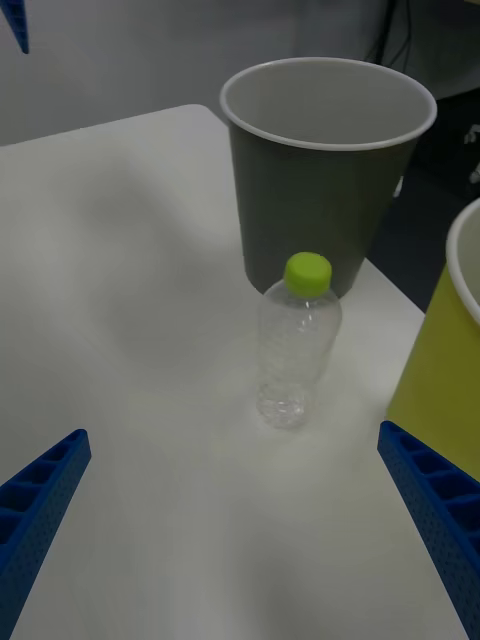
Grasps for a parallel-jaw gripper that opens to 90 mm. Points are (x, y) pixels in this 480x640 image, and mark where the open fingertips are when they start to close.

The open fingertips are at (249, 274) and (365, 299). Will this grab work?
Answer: Yes

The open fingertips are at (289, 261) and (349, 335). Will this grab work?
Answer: Yes

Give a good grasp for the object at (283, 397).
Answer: [[273, 263], [342, 334]]

